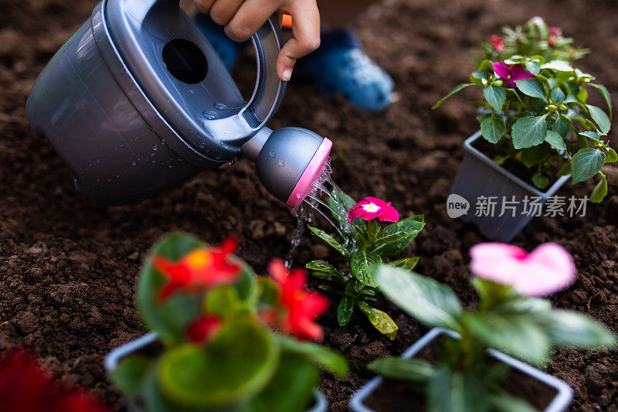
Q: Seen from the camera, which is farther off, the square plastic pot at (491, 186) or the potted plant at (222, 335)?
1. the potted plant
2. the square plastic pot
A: 2
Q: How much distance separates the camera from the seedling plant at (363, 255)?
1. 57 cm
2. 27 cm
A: 1
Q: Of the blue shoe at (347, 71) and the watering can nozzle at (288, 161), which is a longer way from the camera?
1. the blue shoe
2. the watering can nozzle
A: 1
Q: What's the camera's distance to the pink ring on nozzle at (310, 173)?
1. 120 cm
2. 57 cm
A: 2
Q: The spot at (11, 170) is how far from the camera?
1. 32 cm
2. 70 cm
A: 2
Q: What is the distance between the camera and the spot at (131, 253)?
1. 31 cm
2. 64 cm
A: 2
